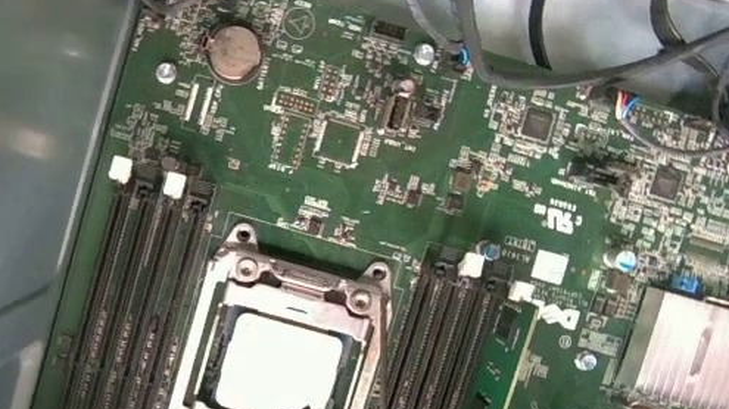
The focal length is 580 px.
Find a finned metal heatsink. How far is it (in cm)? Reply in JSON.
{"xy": [688, 356], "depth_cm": 23.1}
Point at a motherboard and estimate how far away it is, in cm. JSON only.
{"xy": [332, 221], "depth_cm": 23.6}
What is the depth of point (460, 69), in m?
0.221
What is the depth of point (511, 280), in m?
0.222
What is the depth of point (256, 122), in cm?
23.2
